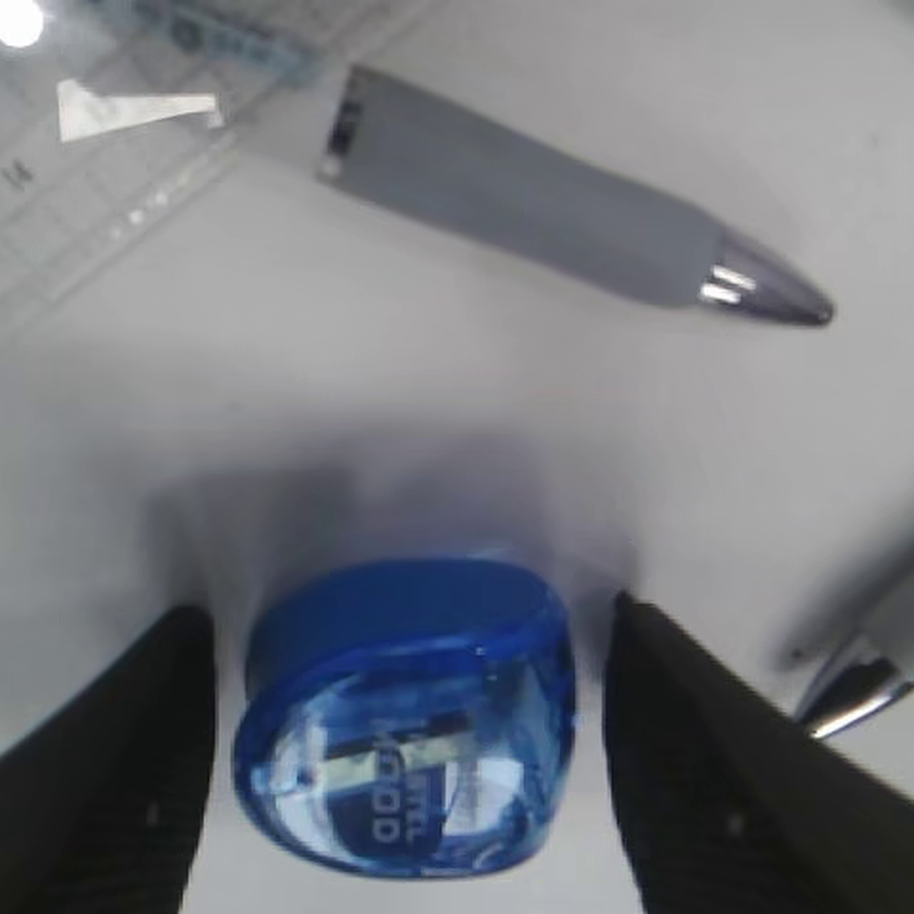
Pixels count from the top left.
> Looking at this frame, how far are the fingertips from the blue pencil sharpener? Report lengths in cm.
About 2.0 cm
